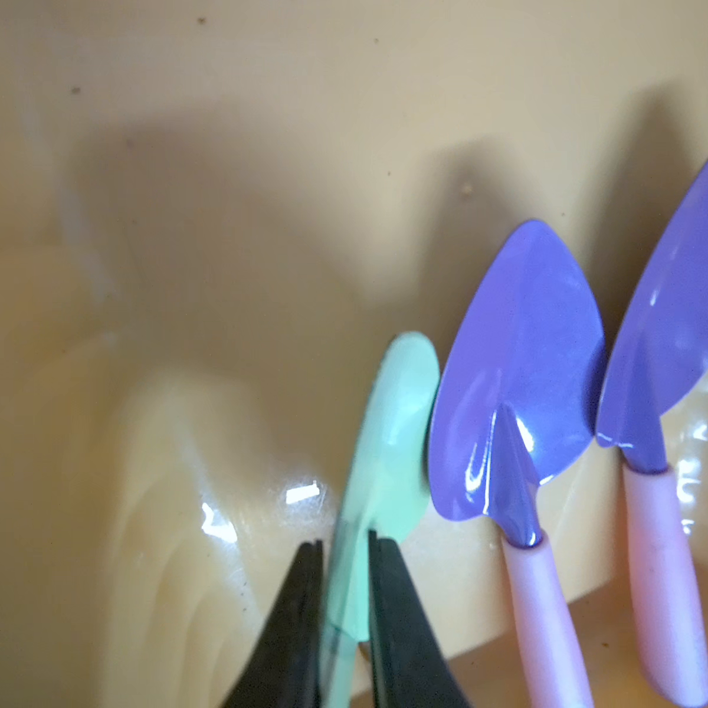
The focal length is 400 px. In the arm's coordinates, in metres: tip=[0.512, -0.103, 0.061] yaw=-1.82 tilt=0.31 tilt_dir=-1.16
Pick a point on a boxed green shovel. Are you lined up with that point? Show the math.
Boxed green shovel: at (400, 430)
Where the gripper would land: (340, 567)
Gap right in the image ≈ 0.024 m
Gap up in the image ≈ 0.020 m
Image right, in the arm's axes = (cos(yaw), sin(yaw)) = (cos(-1.82), sin(-1.82)) = (-0.247, -0.969)
Image up, in the arm's axes = (-sin(yaw), cos(yaw)) = (0.969, -0.247)
Move = gap right × image right + gap up × image up = 0.024 × (-0.247, -0.969) + 0.020 × (0.969, -0.247) = (0.013, -0.028) m
Goal = tip + move = (0.512, -0.103) + (0.013, -0.028) = (0.525, -0.131) m
Length of the move = √(0.013² + (-0.028)²) = 0.031 m
Lined up (within 0.02 m)? 0.031 ≥ 0.02, so no
